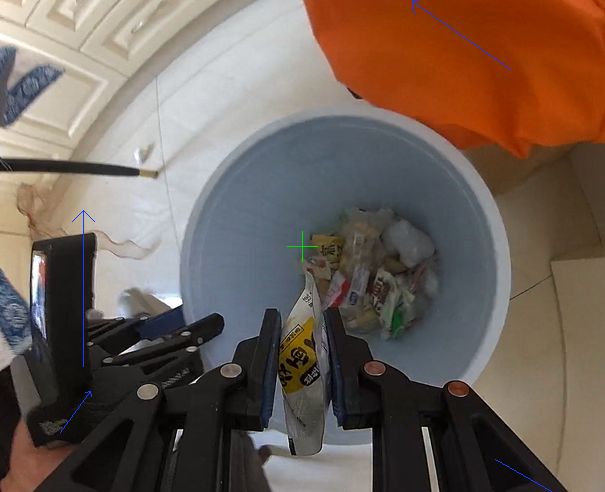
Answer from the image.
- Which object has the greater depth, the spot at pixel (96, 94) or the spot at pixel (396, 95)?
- the spot at pixel (96, 94)
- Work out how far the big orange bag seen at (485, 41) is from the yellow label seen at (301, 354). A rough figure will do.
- 18 centimetres or so.
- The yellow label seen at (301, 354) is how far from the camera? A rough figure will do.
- It's 10 centimetres away.
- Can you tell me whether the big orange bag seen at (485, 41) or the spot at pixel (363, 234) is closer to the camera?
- The big orange bag seen at (485, 41), it seems.
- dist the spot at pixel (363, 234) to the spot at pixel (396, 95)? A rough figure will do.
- Close to 22 centimetres.
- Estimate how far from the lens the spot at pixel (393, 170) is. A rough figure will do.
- Estimated at 24 centimetres.
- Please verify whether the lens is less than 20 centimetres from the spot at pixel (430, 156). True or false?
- true
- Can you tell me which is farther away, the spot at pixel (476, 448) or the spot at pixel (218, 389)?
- Probably the spot at pixel (218, 389).
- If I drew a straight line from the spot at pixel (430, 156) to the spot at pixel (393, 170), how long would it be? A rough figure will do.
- My estimate is 8 centimetres.
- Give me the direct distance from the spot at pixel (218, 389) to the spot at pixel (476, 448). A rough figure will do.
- It comes to 7 centimetres.
